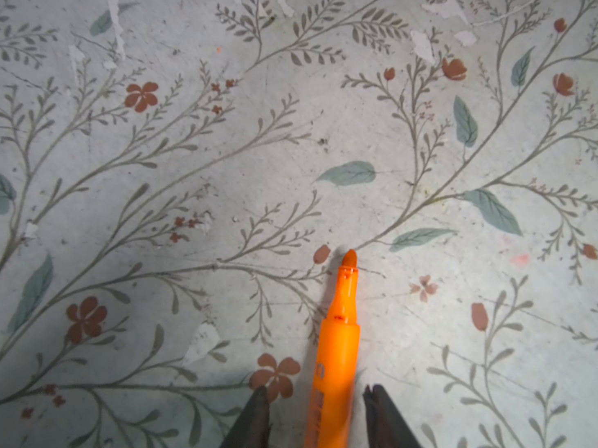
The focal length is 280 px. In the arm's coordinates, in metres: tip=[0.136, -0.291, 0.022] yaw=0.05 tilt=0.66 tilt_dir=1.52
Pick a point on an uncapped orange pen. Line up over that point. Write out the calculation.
Uncapped orange pen: at (335, 372)
Going straight down, the gripper lands at: (315, 403)
Error right in the image ≈ 0.006 m
Error up in the image ≈ 0.010 m
Image right, in the arm's axes = (cos(yaw), sin(yaw)) = (cos(0.05), sin(0.05)) = (0.999, 0.050)
Image up, in the arm's axes = (-sin(yaw), cos(yaw)) = (-0.050, 0.999)
Move = error right · image right + error up · image up = 0.006 · (0.999, 0.050) + 0.010 · (-0.050, 0.999) = (0.005, 0.010) m
New position = tip + move = (0.136, -0.291) + (0.005, 0.010) = (0.141, -0.281) m
Length of the move = √(0.005² + 0.010²) = 0.011 m
Lined up before moving (within 0.02 m)? 0.011 < 0.02, so yes
